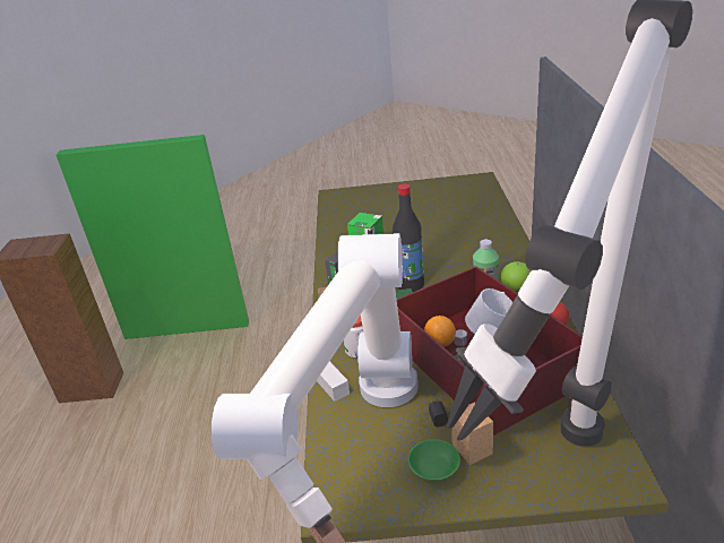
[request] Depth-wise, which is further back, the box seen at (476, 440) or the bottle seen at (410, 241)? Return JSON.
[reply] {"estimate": "bottle"}
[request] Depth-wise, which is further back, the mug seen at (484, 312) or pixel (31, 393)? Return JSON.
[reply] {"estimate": "pixel (31, 393)"}
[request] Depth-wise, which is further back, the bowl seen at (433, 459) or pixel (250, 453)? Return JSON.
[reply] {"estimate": "bowl seen at (433, 459)"}
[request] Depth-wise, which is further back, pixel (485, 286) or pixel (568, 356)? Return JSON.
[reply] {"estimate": "pixel (485, 286)"}
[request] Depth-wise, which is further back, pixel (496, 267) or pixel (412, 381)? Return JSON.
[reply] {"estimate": "pixel (496, 267)"}
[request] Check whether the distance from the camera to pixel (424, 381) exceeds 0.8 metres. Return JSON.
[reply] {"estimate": true}
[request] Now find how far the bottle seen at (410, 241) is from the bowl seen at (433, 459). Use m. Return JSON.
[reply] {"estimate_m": 0.62}
